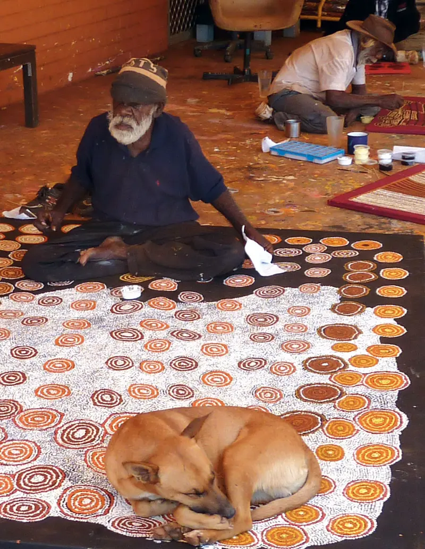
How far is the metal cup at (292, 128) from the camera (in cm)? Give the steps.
Opposite edges: (292, 119), (292, 138)
Physical size ≈ 14.3 cm
Size in the image = 138 - 119 = 19 px
Focal length ≈ 830 px
Depth = focal length × physical size / size in the image = 830 × 14.3 / 19 = 624.7 cm
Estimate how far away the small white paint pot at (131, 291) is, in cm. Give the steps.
Opposite edges: (120, 291), (143, 289)
Physical size ≈ 9.5 cm
Size in the image = √((143 - 120)² + (291 - 289)²) = 23 px
Depth = focal length × physical size / size in the image = 830 × 9.5 / 23 = 342.8 cm
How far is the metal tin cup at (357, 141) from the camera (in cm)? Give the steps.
Opposite edges: (352, 131), (352, 154)
Physical size ≈ 15.7 cm
Size in the image = 154 - 131 = 23 px
Depth = focal length × physical size / size in the image = 830 × 15.7 / 23 = 566.6 cm
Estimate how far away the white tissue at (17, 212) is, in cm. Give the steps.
Opposite edges: (2, 213), (35, 215)
Physical size ≈ 18.4 cm
Size in the image = √((35 - 2)² + (215 - 213)²) = 33 px
Depth = focal length × physical size / size in the image = 830 × 18.4 / 33 = 462.8 cm
